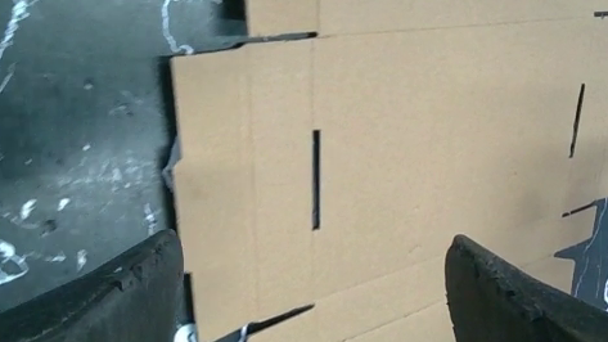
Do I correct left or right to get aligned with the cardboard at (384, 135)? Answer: Right
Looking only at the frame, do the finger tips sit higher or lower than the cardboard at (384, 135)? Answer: Lower
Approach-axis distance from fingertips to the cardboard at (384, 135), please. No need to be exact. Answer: About 4 inches
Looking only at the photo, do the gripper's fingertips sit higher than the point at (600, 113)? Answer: No
